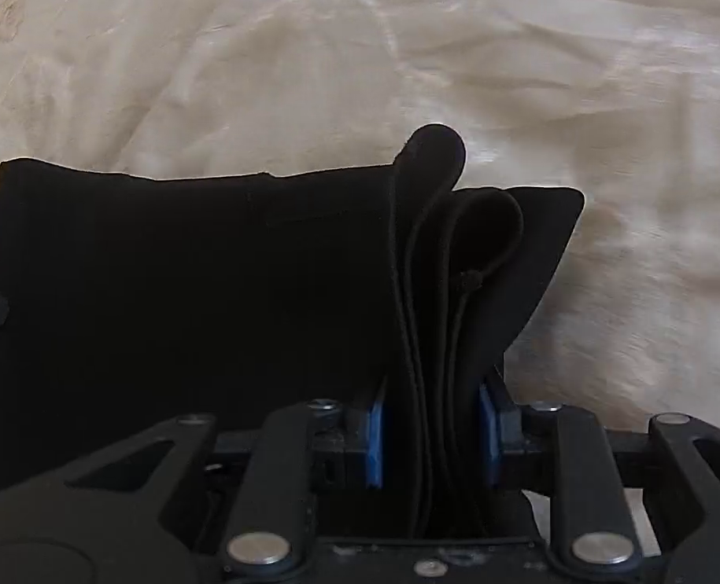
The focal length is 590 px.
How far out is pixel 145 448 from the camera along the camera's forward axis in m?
0.08

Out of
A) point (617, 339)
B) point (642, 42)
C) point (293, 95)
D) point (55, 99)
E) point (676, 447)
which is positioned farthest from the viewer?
point (55, 99)

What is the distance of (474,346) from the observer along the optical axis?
5.29 inches

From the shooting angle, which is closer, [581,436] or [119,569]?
[119,569]

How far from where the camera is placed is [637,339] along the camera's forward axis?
6.57 inches

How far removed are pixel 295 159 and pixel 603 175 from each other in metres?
0.15

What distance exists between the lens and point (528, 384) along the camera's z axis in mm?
183

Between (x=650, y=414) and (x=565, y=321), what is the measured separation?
1.65 inches

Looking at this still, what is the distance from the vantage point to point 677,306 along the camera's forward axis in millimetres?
163

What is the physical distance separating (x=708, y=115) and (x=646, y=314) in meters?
0.08

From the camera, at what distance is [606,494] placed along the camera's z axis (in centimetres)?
6.6

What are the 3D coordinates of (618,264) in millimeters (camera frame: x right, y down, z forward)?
(84, -8, 177)

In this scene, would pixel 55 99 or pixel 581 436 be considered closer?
pixel 581 436

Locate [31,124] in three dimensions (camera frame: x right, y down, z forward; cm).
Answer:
(-30.1, -14.1, 45.3)

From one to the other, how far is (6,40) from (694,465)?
648mm

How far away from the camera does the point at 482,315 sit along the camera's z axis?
13.7cm

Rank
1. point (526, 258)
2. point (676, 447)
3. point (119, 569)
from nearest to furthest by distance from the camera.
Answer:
point (119, 569), point (676, 447), point (526, 258)

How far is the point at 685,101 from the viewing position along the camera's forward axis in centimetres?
17.8

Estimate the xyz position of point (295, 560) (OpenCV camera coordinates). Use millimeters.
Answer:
(-8, 29, 58)

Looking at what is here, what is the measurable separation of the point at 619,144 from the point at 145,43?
376 mm

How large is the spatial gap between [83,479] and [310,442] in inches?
1.36

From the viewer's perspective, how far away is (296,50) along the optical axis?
0.31m

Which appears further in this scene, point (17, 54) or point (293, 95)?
point (17, 54)
